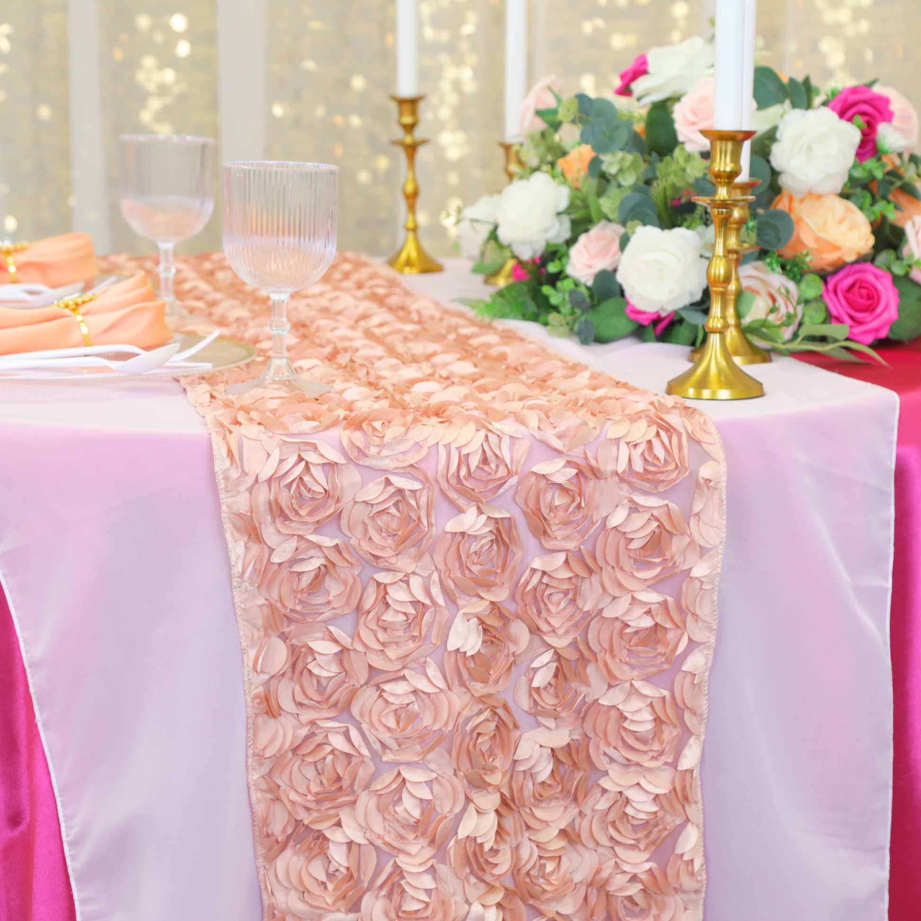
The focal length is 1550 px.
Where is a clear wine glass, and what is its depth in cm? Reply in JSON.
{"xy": [279, 245], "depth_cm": 107.9}
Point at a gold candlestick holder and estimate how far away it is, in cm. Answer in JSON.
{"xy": [719, 280], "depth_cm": 113.2}
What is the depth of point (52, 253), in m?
1.431
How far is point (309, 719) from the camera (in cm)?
100.6
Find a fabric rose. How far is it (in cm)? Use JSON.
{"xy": [407, 713], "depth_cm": 101.0}
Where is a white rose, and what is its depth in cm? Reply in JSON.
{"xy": [662, 269], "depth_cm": 124.7}
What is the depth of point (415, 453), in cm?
99.2
